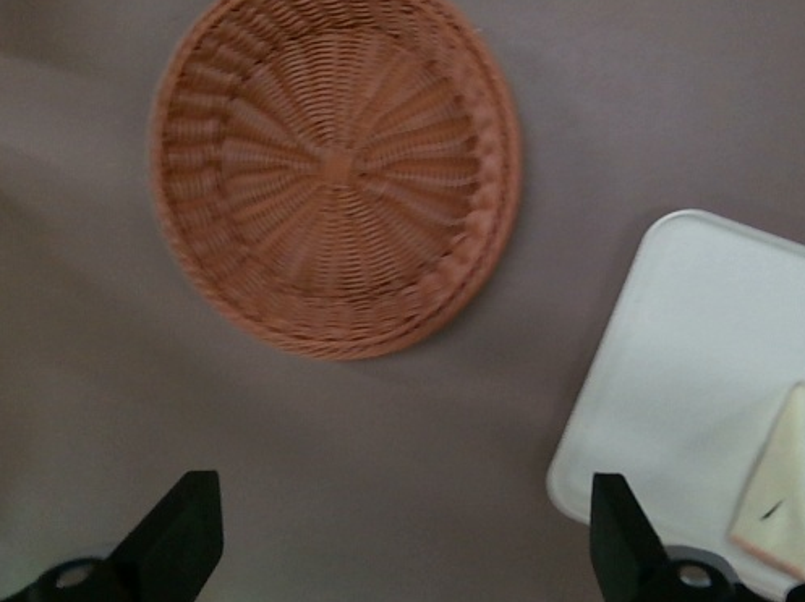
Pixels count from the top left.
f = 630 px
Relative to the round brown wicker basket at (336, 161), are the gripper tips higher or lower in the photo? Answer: In the photo, the gripper tips appear lower than the round brown wicker basket at (336, 161).
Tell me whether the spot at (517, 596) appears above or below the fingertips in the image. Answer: In the image, the spot at (517, 596) is below the fingertips.
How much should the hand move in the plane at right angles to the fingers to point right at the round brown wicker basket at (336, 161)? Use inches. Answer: In its own frame, the gripper should go toward the round brown wicker basket by 3.3 in to the left and 3.5 in up.
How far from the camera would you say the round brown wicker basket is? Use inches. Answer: The round brown wicker basket sits 19.8 in from the camera.
